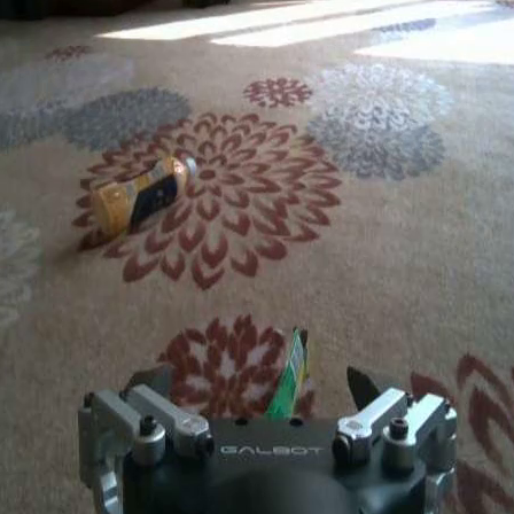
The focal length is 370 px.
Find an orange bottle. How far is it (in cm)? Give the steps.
Pixel: (123, 204)
Endpoints: (95, 217), (197, 167)
Apparent size = sqrt((197 - 95)**2 + (217 - 167)**2) = 114 px
Actual size ~ 21.5 cm
Depth = focal length * actual size / apparent size = 370 * 21.5 / 114 = 69.8 cm
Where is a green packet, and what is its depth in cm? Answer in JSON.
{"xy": [290, 380], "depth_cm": 39.2}
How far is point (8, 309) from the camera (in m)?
0.573
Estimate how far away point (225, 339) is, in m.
0.517
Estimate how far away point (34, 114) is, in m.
1.113
